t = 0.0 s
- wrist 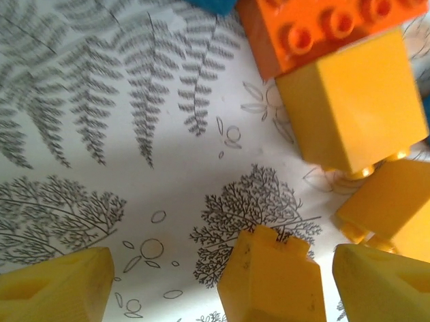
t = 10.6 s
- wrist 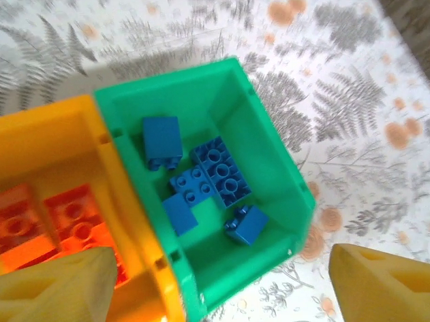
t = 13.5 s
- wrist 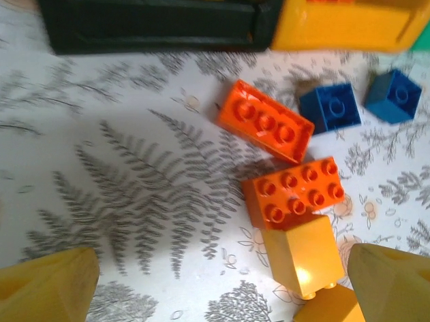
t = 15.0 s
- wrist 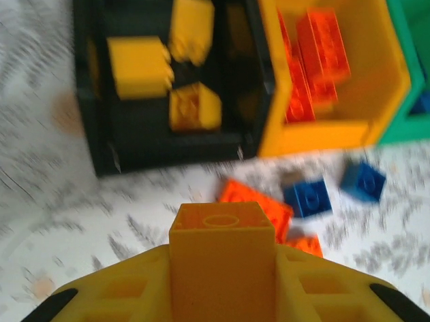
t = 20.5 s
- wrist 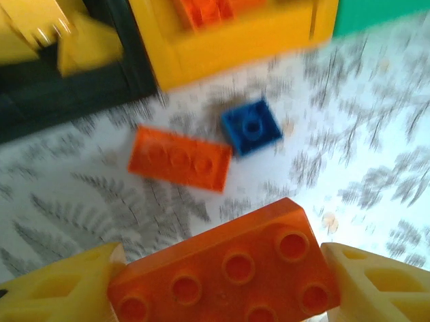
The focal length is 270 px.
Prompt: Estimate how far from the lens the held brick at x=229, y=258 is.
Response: Around 7.3cm.

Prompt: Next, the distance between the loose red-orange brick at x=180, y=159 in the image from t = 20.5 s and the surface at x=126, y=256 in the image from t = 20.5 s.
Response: Straight line: 7.4cm.

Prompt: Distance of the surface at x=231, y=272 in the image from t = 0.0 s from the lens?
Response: It's roughly 10.6cm from the lens.

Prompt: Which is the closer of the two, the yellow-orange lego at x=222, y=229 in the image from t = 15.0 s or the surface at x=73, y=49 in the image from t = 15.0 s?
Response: Should be the yellow-orange lego at x=222, y=229 in the image from t = 15.0 s.

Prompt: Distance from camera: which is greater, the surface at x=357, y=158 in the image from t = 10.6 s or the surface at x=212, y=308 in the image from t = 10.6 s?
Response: The surface at x=357, y=158 in the image from t = 10.6 s is the more distant one.

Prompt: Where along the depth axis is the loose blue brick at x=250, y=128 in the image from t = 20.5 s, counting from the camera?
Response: 17.4cm or so.

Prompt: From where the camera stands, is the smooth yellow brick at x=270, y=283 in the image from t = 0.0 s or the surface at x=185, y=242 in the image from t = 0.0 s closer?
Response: Should be the smooth yellow brick at x=270, y=283 in the image from t = 0.0 s.

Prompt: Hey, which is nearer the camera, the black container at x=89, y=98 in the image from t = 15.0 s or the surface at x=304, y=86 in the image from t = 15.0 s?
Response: The black container at x=89, y=98 in the image from t = 15.0 s is closest.

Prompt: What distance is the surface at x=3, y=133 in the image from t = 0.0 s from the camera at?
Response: Around 9.4cm.

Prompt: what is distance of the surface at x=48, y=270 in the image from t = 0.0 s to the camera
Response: Depth: 7.4cm.

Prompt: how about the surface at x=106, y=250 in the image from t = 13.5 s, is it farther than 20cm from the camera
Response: no

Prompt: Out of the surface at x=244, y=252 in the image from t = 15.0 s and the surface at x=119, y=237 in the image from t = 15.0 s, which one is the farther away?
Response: The farther one is the surface at x=119, y=237 in the image from t = 15.0 s.

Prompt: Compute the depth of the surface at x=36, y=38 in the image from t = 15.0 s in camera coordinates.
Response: 21.4cm from the camera.

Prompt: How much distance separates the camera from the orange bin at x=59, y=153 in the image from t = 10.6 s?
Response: Looks like 21.8cm.

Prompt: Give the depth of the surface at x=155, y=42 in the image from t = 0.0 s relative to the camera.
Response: Approximately 10.0cm.

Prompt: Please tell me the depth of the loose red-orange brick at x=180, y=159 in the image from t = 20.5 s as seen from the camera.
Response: I'd say 17.6cm.

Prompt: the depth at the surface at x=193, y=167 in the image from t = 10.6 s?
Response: Looks like 24.6cm.

